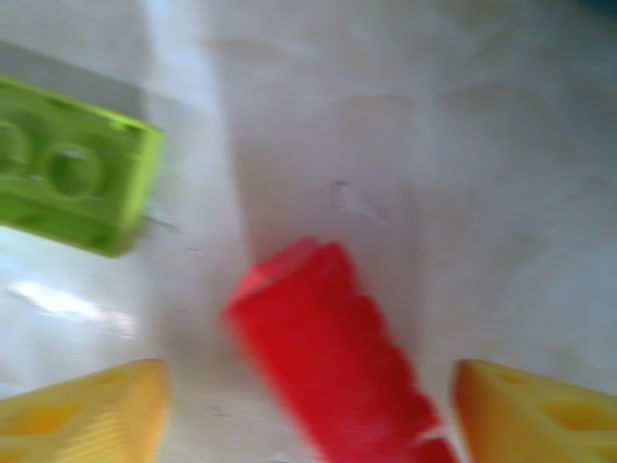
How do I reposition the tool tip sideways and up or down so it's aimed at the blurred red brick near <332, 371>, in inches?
right by 0.2, up by 0.7
